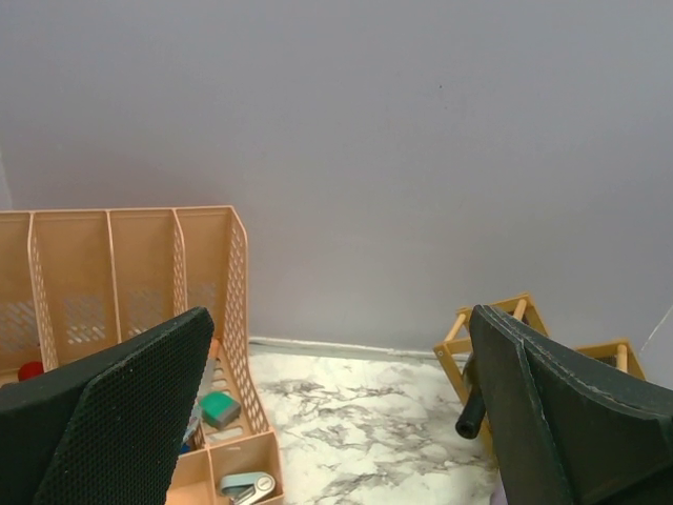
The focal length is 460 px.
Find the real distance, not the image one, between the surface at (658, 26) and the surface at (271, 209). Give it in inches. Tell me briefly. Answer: Just about 23.7 in.
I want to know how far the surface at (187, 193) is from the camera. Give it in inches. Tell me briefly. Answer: 27.0 in.
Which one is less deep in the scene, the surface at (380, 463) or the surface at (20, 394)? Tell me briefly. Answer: Should be the surface at (20, 394).
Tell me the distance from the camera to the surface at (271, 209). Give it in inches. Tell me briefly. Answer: It's 28.0 in away.
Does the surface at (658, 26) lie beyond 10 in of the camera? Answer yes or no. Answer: Yes
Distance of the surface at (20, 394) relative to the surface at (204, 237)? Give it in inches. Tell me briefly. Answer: Looks like 23.9 in.
